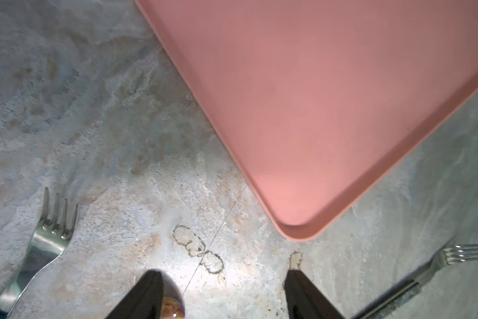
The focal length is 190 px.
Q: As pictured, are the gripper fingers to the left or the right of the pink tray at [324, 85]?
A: left
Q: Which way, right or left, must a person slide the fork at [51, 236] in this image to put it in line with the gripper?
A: right
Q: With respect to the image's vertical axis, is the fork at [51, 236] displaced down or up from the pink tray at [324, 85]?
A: down
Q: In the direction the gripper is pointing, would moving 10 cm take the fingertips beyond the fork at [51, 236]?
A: Yes.
